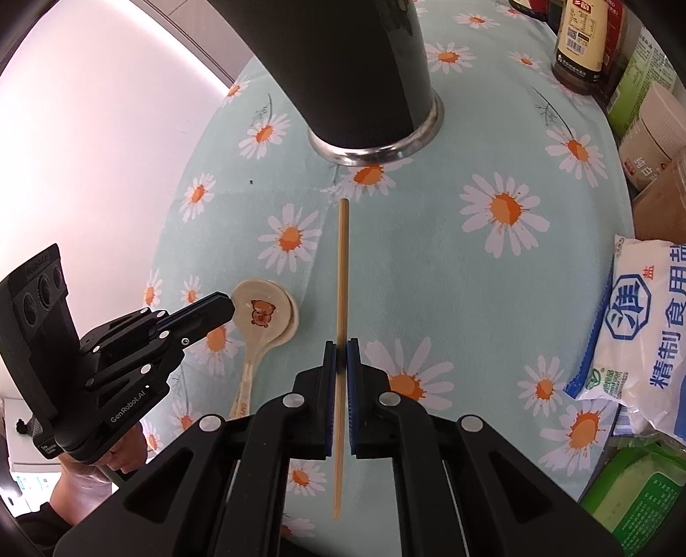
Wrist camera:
**Question:** I need to know: is the wooden chopstick at pixel x=343, y=264 over 5.3 cm from the camera? Answer yes or no.
**Answer:** Yes.

**Question:** I need to know: is the spot at pixel x=551, y=196 over 30 cm from the camera? Answer yes or no.
**Answer:** No.

**Question:** I need to know: is the spot at pixel x=479, y=366 over 7 cm from the camera? Answer yes or no.
**Answer:** Yes.

**Question:** I need to know: is the spot at pixel x=286, y=374 over 40 cm from the camera? Answer yes or no.
**Answer:** No.

**Question:** I need to know: is the spot at pixel x=479, y=411 over 5 cm from the camera? Answer yes or no.
**Answer:** Yes.

**Question:** I need to know: is the spot at pixel x=482, y=261 over 30 cm from the camera? Answer yes or no.
**Answer:** No.

